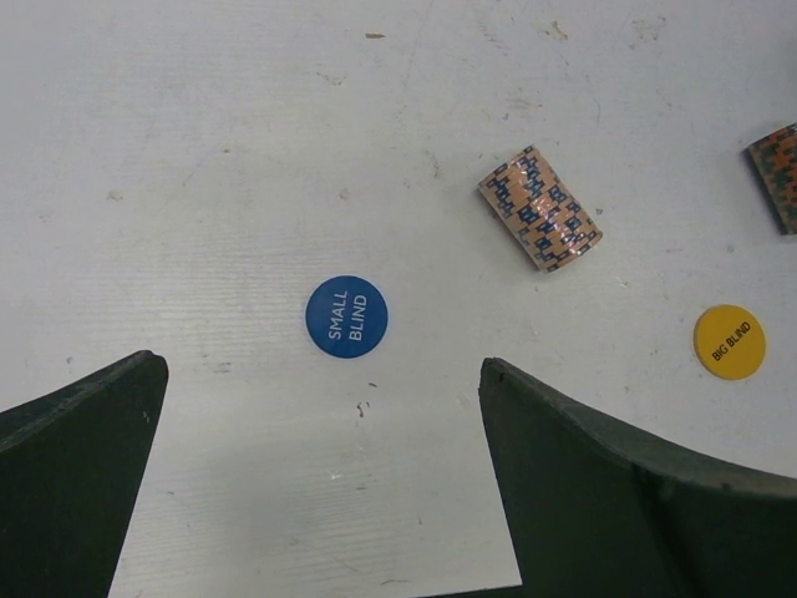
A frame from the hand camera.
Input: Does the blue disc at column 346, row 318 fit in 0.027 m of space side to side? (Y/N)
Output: N
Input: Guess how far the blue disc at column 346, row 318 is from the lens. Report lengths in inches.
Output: 12.7 in
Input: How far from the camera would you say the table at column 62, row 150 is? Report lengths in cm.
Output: 32.0 cm
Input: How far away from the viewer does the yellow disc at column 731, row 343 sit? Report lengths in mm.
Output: 344 mm
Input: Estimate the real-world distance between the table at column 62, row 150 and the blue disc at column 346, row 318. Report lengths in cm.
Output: 19.7 cm
